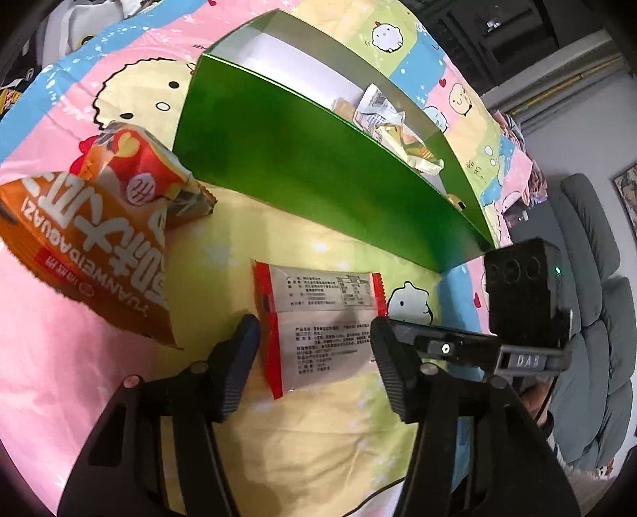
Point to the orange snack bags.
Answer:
(100, 247)

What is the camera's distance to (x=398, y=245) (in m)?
0.195

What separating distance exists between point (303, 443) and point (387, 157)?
15.3 centimetres

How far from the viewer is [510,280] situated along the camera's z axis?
0.537 ft

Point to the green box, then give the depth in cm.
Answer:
(319,167), 11.8 cm

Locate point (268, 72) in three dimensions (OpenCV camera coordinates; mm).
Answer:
(-57, -209, 209)

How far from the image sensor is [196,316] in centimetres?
9.9

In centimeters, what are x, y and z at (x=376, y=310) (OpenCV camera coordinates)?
(3.9, 3.4, 16.1)

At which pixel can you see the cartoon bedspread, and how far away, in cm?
(311, 438), 10.5 cm

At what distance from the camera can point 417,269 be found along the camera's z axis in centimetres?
22.9

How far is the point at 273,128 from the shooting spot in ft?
0.309

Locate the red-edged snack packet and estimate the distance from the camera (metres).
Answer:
(323,330), 0.129 metres

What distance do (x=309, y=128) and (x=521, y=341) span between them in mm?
214

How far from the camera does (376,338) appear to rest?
10.8cm

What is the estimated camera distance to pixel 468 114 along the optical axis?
50.2cm

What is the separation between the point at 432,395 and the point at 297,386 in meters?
0.074

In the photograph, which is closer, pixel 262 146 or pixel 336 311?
pixel 262 146

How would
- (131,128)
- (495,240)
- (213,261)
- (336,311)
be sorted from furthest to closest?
(495,240)
(336,311)
(213,261)
(131,128)

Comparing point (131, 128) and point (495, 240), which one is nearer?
point (131, 128)

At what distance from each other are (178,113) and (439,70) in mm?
604

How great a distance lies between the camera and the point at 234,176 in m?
0.122
